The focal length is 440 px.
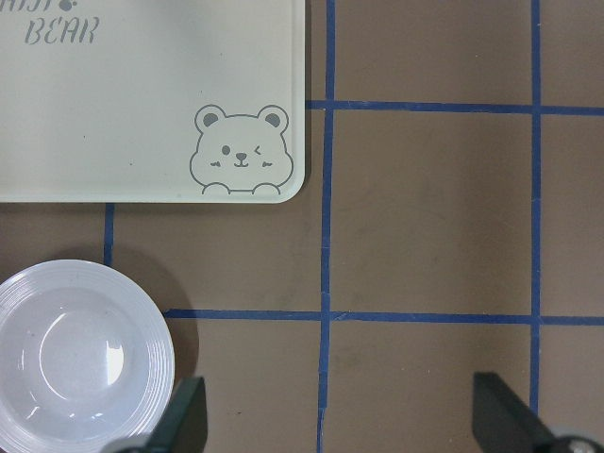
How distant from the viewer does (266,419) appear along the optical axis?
0.496 meters

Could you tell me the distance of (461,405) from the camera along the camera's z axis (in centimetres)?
49.8

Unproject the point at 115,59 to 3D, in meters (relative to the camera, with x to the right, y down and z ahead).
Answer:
(-0.214, -0.190, 0.498)

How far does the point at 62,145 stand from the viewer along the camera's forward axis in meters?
0.497

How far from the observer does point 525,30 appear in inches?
19.85

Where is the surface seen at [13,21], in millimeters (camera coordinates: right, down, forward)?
(-333, -235, 498)

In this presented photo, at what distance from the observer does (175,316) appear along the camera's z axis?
1.631 ft

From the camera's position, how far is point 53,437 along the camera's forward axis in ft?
1.536

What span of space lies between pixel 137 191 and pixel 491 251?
408 mm

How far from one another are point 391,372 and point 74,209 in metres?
0.404

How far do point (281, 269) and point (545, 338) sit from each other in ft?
1.019

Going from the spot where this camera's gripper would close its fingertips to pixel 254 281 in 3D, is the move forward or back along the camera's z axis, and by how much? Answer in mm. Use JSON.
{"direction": "forward", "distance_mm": 338}

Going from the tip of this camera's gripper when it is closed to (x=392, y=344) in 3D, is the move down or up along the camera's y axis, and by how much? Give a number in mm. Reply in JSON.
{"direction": "down", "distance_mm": 77}

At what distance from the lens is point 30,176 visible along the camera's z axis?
496 millimetres

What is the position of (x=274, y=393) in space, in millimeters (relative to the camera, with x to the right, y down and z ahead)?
(-34, 188, 497)

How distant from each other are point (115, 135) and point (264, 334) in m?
0.282

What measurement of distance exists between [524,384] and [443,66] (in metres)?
0.375

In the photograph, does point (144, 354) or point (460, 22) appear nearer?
point (144, 354)

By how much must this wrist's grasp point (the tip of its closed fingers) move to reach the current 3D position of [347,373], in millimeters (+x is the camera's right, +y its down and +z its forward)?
(38, 109, 337)

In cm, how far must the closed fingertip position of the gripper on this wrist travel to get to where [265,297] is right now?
34.3

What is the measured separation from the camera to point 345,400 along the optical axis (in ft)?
1.630

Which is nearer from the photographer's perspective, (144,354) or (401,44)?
(144,354)

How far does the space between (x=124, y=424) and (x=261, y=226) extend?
0.259 metres

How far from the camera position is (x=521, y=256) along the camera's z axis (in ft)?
1.643
